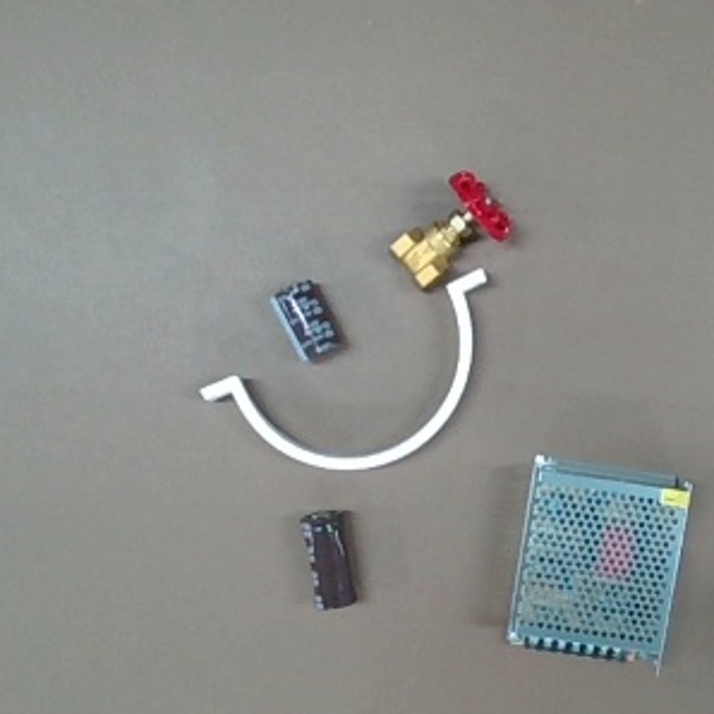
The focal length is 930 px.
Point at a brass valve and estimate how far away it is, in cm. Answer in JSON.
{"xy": [425, 250], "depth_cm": 59.2}
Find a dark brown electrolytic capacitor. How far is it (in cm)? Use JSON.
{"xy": [324, 528], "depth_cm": 60.8}
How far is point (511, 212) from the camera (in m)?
0.615
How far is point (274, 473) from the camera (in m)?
0.626
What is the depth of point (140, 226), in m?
0.608
